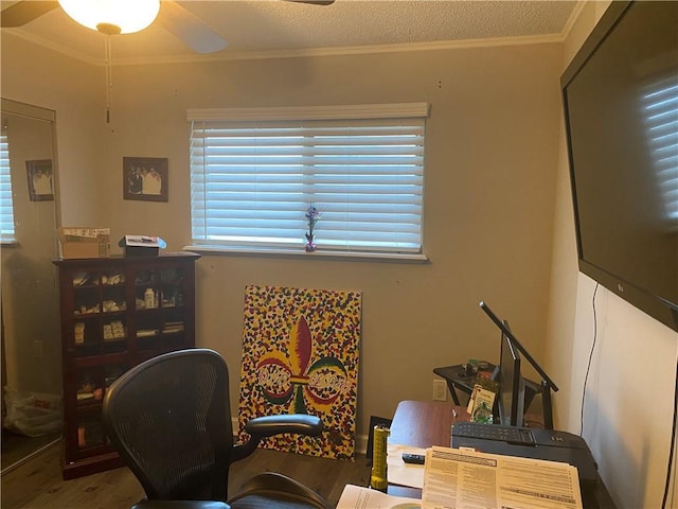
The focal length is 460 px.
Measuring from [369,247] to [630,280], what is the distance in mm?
1889

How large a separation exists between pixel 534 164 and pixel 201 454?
221 cm

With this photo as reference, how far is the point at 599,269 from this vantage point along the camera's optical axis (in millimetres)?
1347

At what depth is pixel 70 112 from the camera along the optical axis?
302 cm

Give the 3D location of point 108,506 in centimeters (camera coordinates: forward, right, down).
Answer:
(237, -118, 129)

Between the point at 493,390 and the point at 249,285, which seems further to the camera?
the point at 249,285

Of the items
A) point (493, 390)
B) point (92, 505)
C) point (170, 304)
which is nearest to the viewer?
point (493, 390)

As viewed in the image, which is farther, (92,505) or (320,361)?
(320,361)

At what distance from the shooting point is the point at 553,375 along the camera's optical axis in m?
2.49

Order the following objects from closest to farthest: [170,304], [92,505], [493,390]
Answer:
[493,390] → [92,505] → [170,304]

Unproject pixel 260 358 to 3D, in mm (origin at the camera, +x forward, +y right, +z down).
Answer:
(3029, -516, 682)

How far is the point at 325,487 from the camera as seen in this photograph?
101 inches

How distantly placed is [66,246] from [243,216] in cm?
104

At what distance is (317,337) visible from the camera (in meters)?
2.94

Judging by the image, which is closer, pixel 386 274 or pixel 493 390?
pixel 493 390

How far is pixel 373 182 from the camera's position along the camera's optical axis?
2854 millimetres

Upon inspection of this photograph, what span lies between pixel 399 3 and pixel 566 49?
37.4 inches

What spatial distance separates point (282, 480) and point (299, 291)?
1430 mm

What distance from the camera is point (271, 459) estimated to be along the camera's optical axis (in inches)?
113

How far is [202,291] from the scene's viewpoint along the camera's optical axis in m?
3.16

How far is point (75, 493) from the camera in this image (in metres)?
2.47

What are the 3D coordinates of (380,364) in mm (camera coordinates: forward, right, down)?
(2928, 264, 693)

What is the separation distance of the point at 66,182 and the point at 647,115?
319 centimetres
